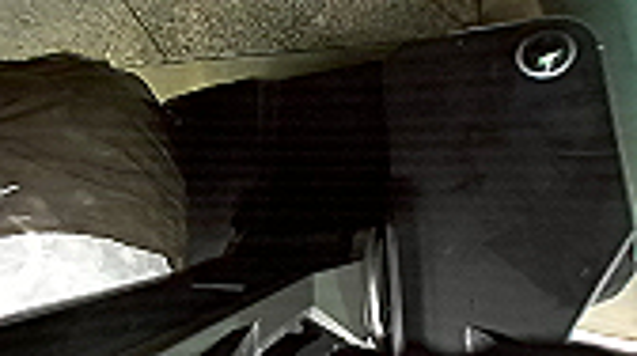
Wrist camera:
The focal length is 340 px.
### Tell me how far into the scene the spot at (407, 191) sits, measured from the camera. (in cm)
approximately 40.5 centimeters

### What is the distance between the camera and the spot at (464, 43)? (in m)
approximately 0.409 meters

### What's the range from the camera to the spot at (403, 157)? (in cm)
approximately 41.6 centimeters

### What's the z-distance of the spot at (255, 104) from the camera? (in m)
approximately 0.535 meters

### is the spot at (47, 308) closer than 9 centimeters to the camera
no

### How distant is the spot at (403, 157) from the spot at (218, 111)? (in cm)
approximately 30.7 centimeters

